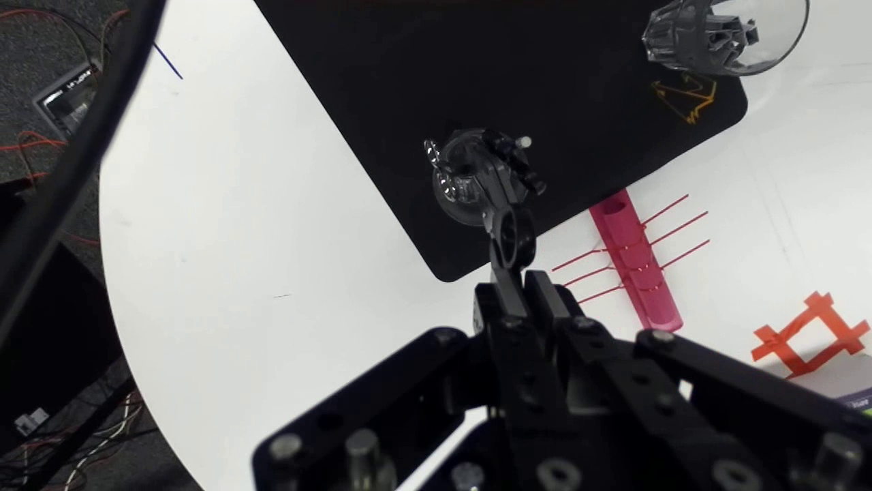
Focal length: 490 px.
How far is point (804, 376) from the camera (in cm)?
61.7
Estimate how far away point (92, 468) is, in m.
1.489
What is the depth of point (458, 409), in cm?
12.2
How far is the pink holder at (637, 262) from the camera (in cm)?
53.9
